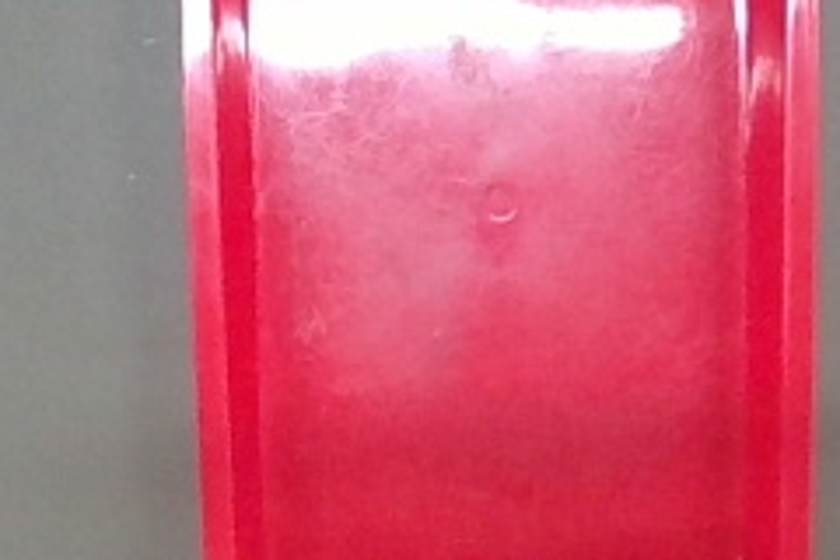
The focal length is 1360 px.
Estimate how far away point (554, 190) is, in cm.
59.7
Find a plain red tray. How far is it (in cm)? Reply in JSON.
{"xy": [498, 106], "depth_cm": 59.3}
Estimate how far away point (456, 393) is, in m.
0.61
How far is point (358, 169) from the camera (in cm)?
59.7
